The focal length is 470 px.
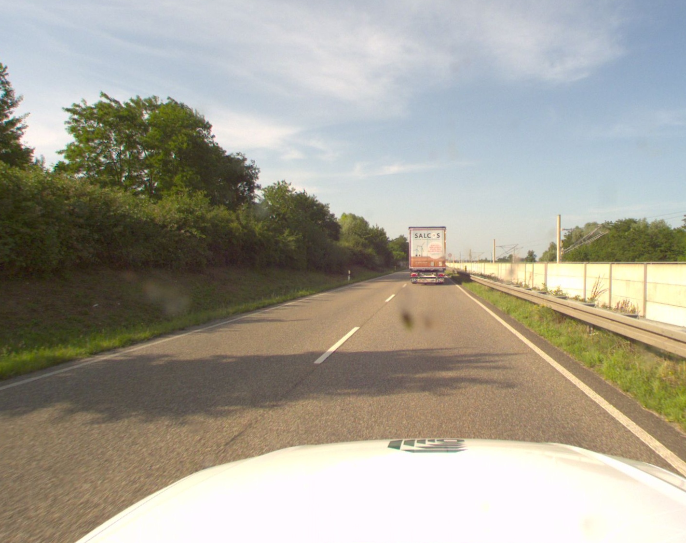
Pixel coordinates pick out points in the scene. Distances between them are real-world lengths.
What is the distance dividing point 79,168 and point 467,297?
35344 millimetres

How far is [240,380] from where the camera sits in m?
6.69

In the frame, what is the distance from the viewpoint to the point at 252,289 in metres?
25.1

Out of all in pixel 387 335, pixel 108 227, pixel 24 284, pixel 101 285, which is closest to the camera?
pixel 387 335

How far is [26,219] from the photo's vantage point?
14.8 meters

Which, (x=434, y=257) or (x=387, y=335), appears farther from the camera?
(x=434, y=257)

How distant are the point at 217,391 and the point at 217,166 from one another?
131 feet

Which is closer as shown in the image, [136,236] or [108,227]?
[108,227]

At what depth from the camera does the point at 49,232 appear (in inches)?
600

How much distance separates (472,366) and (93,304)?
11.8 metres

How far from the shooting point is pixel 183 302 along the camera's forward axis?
59.3 feet

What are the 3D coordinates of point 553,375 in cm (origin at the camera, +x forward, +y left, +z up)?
(606, -291, -141)

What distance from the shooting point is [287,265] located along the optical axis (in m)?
36.9

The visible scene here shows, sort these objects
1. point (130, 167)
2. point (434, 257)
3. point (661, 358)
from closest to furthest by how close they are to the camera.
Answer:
1. point (661, 358)
2. point (434, 257)
3. point (130, 167)

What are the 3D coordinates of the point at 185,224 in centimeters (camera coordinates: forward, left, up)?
(2507, 759, 237)

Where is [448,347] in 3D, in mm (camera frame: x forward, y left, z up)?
(8542, -2009, -1386)

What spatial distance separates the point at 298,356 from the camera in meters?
8.25

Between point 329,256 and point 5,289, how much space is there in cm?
3494

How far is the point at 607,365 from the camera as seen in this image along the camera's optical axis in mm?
6049

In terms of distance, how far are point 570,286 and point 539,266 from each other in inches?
230

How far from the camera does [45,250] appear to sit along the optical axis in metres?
14.6

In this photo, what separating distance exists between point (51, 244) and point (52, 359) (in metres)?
7.76

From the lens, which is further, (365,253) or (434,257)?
(365,253)
